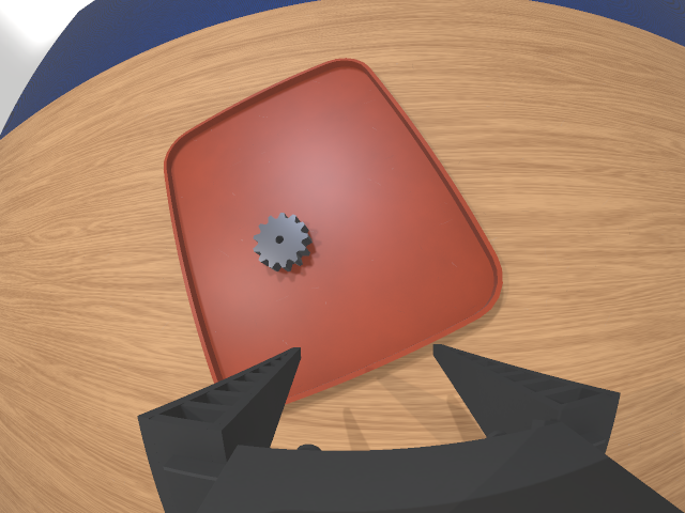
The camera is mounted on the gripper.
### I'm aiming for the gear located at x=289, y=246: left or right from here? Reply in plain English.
To bring the tool in line with the gear located at x=289, y=246, nudge it left.

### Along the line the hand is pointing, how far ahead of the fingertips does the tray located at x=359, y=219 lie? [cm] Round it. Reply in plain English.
For the fingertips to be even with the tray located at x=359, y=219, the arm must advance 8 centimeters.

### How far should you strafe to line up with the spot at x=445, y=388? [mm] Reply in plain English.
Seen from the wrist camera, the spot at x=445, y=388 is offset from the fingertips by 58 millimeters to the right.

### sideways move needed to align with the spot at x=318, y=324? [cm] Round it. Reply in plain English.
The off-center distance of the spot at x=318, y=324 from the gripper centerline is 3 centimeters to the left.

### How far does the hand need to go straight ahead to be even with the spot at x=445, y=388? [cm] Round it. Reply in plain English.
Projected onto the approach axis, the distance from the fingertips to the spot at x=445, y=388 comes to 4 centimeters.

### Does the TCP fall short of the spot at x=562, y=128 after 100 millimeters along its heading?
No

